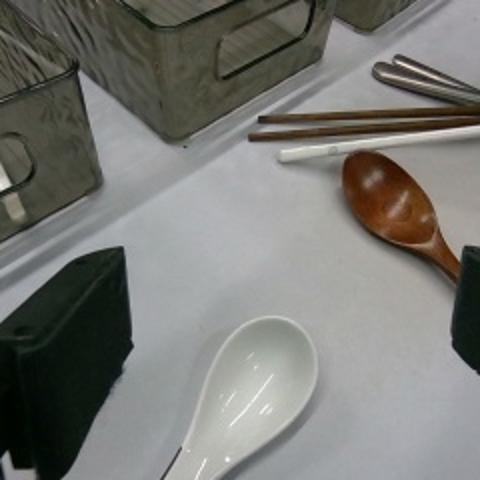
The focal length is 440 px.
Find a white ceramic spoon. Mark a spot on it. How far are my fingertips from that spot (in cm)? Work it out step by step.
Where the fingertips would meet: pixel (294, 269), depth ≈ 11.4 cm
White ceramic spoon: pixel (255, 391), depth ≈ 18.2 cm
Ahead = object depth − fingertip depth = 18.2 − 11.4 = 6.8 cm
Right of the fingertips ≈ -1.1 cm
Down from the fingertips ≈ 5.6 cm
Distance = √(ahead² + right² + down²) = √(6.8² + (-1.1)² + 5.6²) = 8.9 cm
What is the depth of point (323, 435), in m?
0.18
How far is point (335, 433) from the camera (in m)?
0.19
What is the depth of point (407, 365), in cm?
20.6
